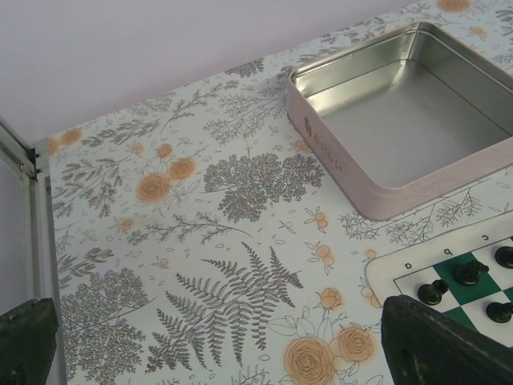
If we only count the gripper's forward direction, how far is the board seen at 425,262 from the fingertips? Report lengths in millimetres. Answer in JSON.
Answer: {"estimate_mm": 181}
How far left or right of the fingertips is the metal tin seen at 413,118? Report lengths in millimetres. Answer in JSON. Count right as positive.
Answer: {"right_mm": 225}
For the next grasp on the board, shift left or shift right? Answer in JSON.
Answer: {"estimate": "right"}
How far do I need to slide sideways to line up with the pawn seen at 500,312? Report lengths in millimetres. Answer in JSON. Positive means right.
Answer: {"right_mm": 220}
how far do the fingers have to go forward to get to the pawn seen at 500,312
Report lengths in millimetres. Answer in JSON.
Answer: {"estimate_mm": 132}
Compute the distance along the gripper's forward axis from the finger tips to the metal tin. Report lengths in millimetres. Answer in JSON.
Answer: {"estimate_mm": 323}
